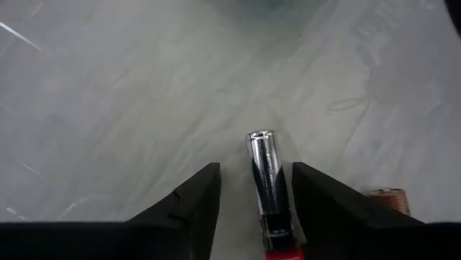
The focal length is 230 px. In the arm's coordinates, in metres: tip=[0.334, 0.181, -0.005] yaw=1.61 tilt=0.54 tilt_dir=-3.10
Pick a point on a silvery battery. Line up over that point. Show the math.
Silvery battery: pixel (266, 177)
Where the gripper would land: (253, 172)
Gap right in the image: about 0.004 m
Gap up in the image: about -0.002 m
Image right, in the arm's axes = (cos(yaw), sin(yaw)) = (cos(1.61), sin(1.61)) = (-0.039, 0.999)
Image up, in the arm's axes = (-sin(yaw), cos(yaw)) = (-0.999, -0.039)
Move = gap right * image right + gap up * image up = 0.004 * (-0.039, 0.999) + (-0.002) * (-0.999, -0.039) = (0.002, 0.004) m
New position = tip + move = (0.334, 0.181) + (0.002, 0.004) = (0.336, 0.185) m
Distance to move = sqrt(0.002^2 + 0.004^2) = 0.004 m
Already lined up (within 0.02 m)? 0.004 < 0.02, so yes
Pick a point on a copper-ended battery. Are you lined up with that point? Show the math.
Copper-ended battery: pixel (385, 196)
Where the gripper would land: (253, 172)
Gap right in the image: about 0.053 m
Gap up in the image: about -0.010 m
Image right, in the arm's axes = (cos(yaw), sin(yaw)) = (cos(1.61), sin(1.61)) = (-0.039, 0.999)
Image up, in the arm's axes = (-sin(yaw), cos(yaw)) = (-0.999, -0.039)
Move = gap right * image right + gap up * image up = 0.053 * (-0.039, 0.999) + (-0.010) * (-0.999, -0.039) = (0.008, 0.053) m
New position = tip + move = (0.334, 0.181) + (0.008, 0.053) = (0.342, 0.234) m
Distance to move = sqrt(0.008^2 + 0.053^2) = 0.054 m
Lined up (within 0.02 m)? 0.054 >= 0.02, so no
